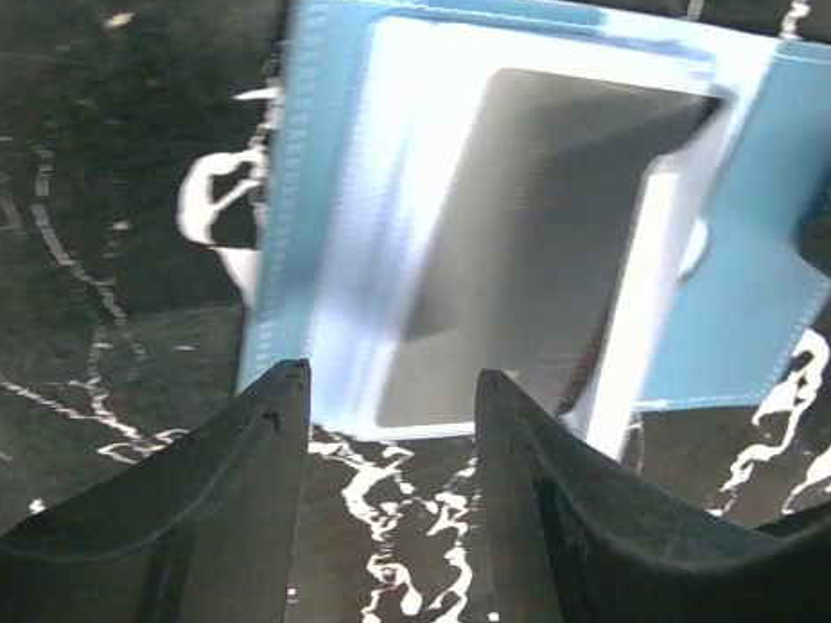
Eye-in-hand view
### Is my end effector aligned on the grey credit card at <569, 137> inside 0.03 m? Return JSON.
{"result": false}

